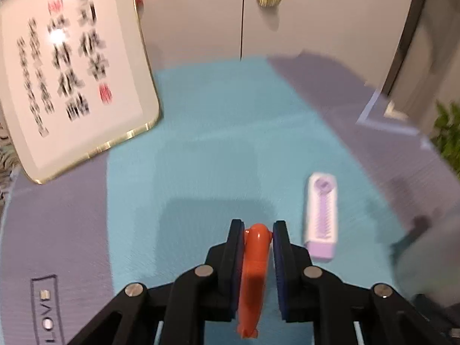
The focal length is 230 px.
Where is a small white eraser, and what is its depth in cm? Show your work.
Pixel: (321, 205)
Endpoints: (305, 215), (337, 216)
Apparent size = √((337 − 305)² + (216 − 215)²) = 32 px
Actual size ≈ 2.5 cm
Distance from the camera = focal length × actual size ÷ apparent size = 230 × 2.5 ÷ 32 = 18.0 cm
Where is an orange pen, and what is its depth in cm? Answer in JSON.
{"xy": [259, 236], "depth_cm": 12.5}
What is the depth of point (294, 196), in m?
0.199
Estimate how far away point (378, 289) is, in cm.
6.6
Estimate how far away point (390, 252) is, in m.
0.167
